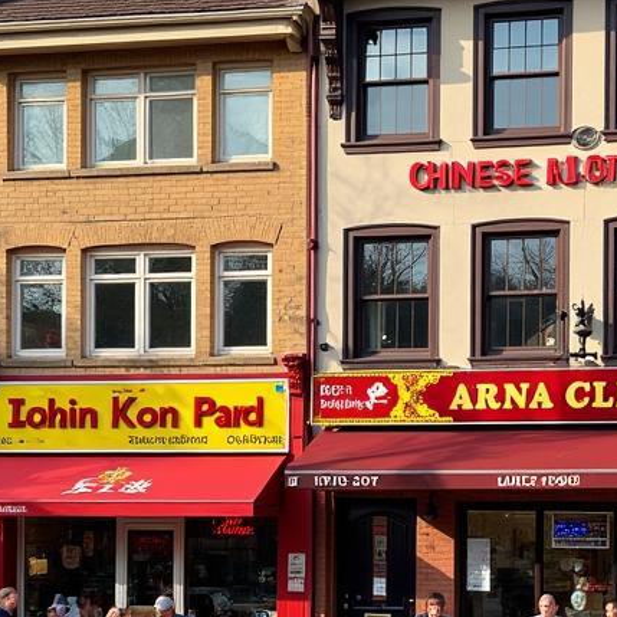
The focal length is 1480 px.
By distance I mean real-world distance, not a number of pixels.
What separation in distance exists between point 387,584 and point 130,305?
17.1ft

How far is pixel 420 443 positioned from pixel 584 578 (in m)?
2.66

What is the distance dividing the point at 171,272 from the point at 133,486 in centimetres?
299

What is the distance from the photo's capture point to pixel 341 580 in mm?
19418

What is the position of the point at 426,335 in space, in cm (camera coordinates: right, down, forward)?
(153, 35, 1912)

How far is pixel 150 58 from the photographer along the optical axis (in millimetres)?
20515

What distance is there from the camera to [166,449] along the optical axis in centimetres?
2003

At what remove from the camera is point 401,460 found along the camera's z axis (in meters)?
17.9

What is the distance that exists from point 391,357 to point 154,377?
132 inches

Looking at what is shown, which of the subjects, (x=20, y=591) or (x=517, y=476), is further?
(x=20, y=591)

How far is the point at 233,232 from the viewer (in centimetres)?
1997

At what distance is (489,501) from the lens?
1870 centimetres

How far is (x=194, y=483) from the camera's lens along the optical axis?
62.8ft

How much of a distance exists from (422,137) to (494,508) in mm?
4865

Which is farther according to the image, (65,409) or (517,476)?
(65,409)

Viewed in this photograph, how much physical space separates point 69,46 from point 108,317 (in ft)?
12.3

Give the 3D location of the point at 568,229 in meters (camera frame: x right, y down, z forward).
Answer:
(3.28, -1.00, 18.39)

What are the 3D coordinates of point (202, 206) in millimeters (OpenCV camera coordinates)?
(-1434, -1389, 20160)

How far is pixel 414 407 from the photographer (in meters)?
18.8

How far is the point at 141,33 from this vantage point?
65.7 ft
